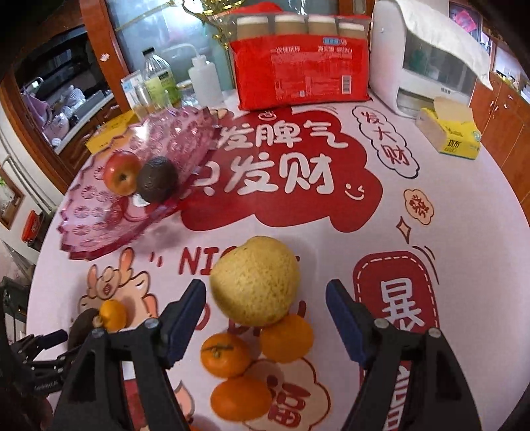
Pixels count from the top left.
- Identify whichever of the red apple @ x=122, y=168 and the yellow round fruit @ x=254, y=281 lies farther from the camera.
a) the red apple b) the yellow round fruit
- a
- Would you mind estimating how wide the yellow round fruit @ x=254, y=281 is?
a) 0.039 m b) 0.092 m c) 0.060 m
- c
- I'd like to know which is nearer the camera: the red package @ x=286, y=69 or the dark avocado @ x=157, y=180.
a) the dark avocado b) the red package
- a
